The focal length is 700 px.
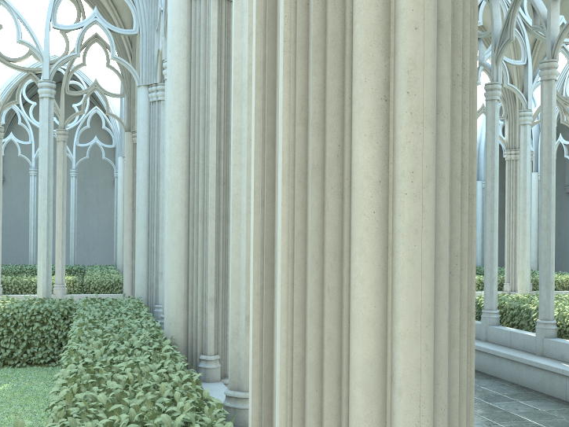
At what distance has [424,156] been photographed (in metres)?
2.09

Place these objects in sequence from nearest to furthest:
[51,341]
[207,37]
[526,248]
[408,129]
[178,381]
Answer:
1. [408,129]
2. [178,381]
3. [207,37]
4. [51,341]
5. [526,248]

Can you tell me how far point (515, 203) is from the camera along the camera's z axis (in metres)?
17.3

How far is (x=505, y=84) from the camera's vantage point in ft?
39.7

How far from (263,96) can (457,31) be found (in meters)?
0.75

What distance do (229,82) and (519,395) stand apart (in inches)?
196

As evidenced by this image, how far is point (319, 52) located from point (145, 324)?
492cm

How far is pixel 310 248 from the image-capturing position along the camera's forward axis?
2.21 m

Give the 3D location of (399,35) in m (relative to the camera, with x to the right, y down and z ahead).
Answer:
(0.34, -0.53, 2.12)

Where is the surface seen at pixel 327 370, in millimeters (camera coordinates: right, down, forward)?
(135, 494, 2181)

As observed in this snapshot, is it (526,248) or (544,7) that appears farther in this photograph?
(526,248)

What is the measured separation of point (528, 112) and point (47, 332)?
860 centimetres

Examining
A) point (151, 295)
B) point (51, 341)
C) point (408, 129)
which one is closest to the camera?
point (408, 129)

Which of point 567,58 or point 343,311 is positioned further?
point 567,58

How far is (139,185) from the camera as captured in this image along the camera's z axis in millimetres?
10400

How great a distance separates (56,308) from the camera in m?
9.14

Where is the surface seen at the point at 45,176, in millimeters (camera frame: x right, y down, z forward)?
(-3470, -537, 10061)

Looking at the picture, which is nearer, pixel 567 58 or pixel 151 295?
pixel 151 295

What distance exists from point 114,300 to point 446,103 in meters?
8.13

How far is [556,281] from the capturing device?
59.0 ft

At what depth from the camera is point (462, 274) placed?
2349mm

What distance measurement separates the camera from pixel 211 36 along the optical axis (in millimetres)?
5827

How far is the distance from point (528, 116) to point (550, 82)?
338cm
